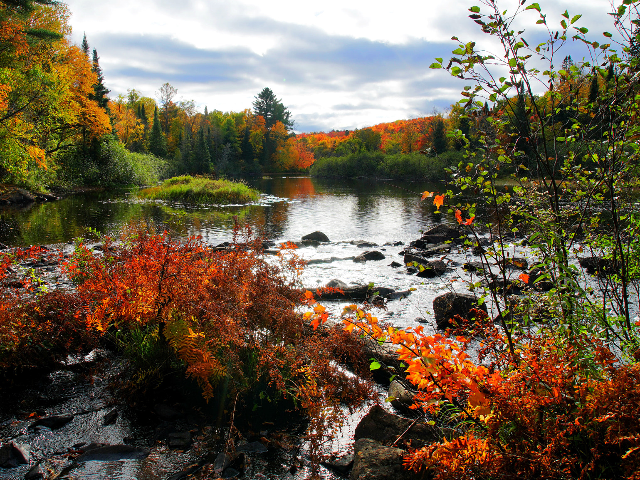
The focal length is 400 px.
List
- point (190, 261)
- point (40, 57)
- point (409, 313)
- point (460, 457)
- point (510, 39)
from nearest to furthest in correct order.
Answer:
point (460, 457) < point (510, 39) < point (190, 261) < point (409, 313) < point (40, 57)

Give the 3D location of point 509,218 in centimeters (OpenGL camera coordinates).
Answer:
(140, 16, -314)

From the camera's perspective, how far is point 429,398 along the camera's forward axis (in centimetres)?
257

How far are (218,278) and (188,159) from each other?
5988 centimetres

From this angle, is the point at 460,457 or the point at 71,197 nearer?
the point at 460,457

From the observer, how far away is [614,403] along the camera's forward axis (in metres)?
2.21

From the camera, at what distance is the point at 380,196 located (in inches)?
1383

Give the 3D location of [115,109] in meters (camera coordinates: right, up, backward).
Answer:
(-30.15, 19.28, -57.14)

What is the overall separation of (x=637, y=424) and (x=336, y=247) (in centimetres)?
1336

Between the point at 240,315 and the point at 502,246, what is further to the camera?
the point at 240,315

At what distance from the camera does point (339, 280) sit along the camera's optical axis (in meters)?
10.3

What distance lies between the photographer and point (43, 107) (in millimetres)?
23594

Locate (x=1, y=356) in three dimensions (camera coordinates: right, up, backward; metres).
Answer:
(-3.83, -1.40, -4.54)

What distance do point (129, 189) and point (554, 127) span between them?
1634 inches

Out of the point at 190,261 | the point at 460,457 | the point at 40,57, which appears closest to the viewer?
the point at 460,457

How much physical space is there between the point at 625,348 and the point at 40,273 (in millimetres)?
10583

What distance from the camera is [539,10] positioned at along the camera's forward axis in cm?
261

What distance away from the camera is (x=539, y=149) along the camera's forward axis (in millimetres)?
6667

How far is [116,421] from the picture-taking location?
436 centimetres

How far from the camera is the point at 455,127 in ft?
12.7

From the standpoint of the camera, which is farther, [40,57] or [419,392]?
[40,57]

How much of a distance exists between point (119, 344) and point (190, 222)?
1542cm

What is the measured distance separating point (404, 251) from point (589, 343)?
1167 cm
